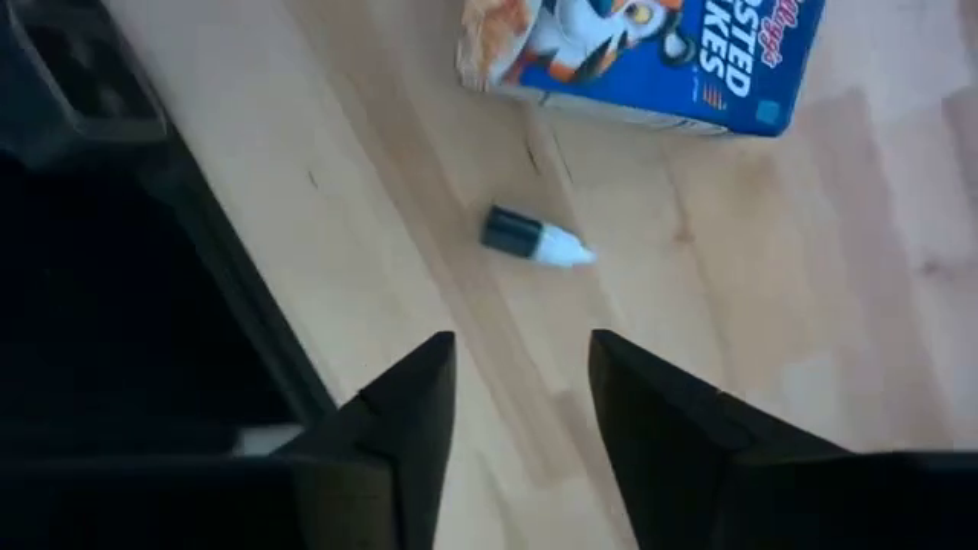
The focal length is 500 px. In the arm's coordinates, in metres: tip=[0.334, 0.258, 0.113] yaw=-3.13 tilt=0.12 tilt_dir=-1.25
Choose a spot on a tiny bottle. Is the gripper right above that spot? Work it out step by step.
Tiny bottle: pixel (534, 239)
Where the gripper would land: (521, 259)
Gap right in the picture ≈ 0.004 m
Gap up in the picture ≈ 0.009 m
Picture right, in the arm's axes = (cos(yaw), sin(yaw)) = (cos(-3.13), sin(-3.13)) = (-1.000, -0.012)
Picture up, in the arm's axes = (-sin(yaw), cos(yaw)) = (0.012, -1.000)
Move = gap right * picture right + gap up * picture up = 0.004 * (-1.000, -0.012) + 0.009 * (0.012, -1.000) = (-0.004, -0.009) m
Target = tip + move = (0.334, 0.258) + (-0.004, -0.009) = (0.330, 0.249) m
Distance to move = sqrt((-0.004)^2 + (-0.009)^2) = 0.010 m
Lined up (within 0.02 m)? 0.010 < 0.02, so yes
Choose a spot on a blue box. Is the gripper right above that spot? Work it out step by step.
Blue box: pixel (642, 55)
Where the gripper would land: (521, 259)
Gap right in the picture ≈ 0.039 m
Gap up in the picture ≈ 0.076 m
Picture right, in the arm's axes = (cos(yaw), sin(yaw)) = (cos(-3.13), sin(-3.13)) = (-1.000, -0.012)
Picture up, in the arm's axes = (-sin(yaw), cos(yaw)) = (0.012, -1.000)
Move = gap right * picture right + gap up * picture up = 0.039 * (-1.000, -0.012) + 0.076 * (0.012, -1.000) = (-0.038, -0.076) m
Target = tip + move = (0.334, 0.258) + (-0.038, -0.076) = (0.296, 0.182) m
Distance to move = sqrt((-0.038)^2 + (-0.076)^2) = 0.085 m
Lined up (within 0.02 m)? 0.085 >= 0.02, so no
